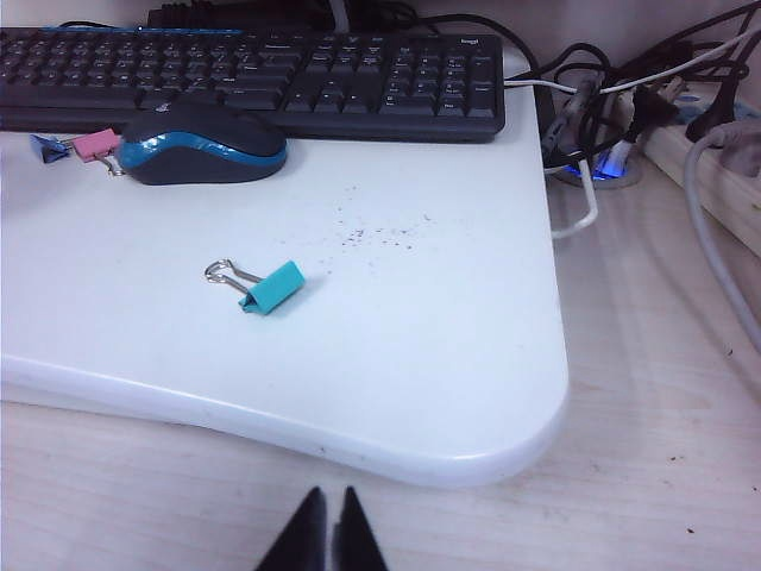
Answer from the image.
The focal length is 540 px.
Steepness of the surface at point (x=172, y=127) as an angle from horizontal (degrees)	26
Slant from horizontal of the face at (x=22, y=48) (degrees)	5
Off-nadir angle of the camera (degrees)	50
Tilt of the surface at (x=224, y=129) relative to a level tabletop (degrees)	29
